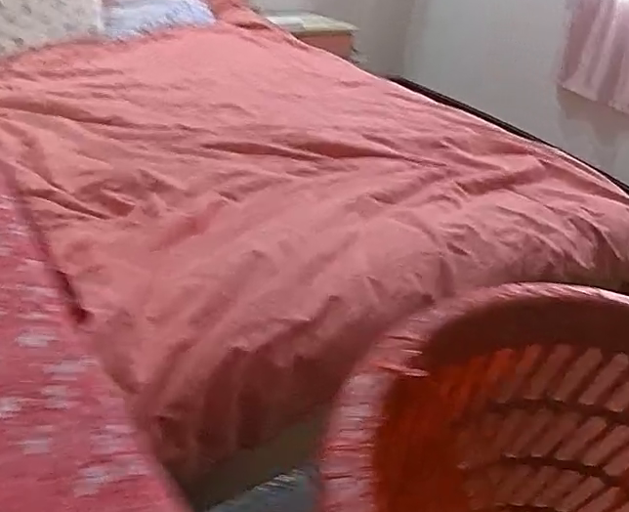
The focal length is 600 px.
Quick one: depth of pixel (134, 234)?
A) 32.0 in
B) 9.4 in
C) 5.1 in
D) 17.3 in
A
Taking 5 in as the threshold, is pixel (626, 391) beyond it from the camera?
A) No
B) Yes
B
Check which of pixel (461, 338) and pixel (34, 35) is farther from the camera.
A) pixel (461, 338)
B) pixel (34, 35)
B
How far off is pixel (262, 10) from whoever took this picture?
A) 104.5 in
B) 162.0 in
A
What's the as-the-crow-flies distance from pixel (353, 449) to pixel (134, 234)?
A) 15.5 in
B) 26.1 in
B
